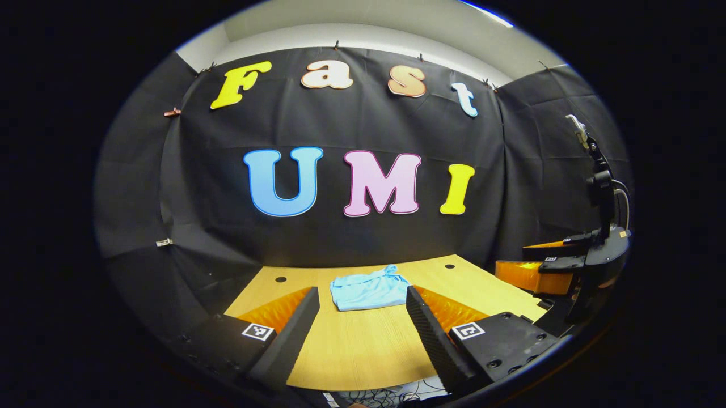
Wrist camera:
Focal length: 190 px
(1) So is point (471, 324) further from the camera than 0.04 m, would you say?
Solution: Yes.
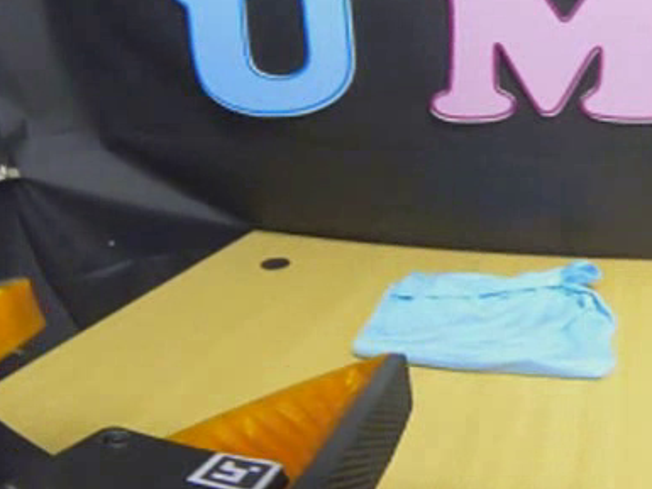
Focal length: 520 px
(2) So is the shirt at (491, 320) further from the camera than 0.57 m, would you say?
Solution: Yes.
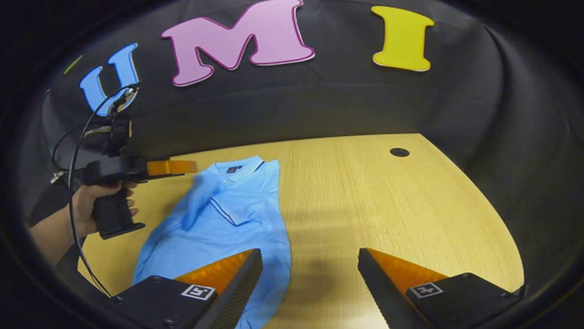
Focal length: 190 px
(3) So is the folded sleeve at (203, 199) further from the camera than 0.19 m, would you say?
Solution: Yes.
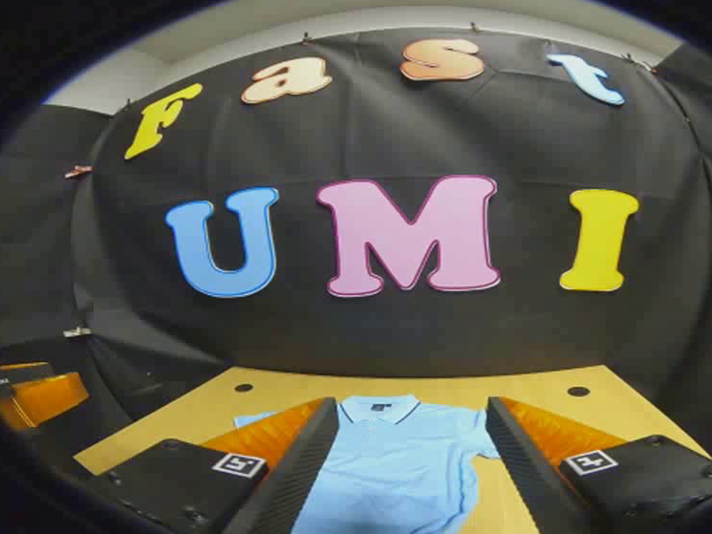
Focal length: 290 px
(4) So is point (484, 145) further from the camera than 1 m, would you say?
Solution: No.
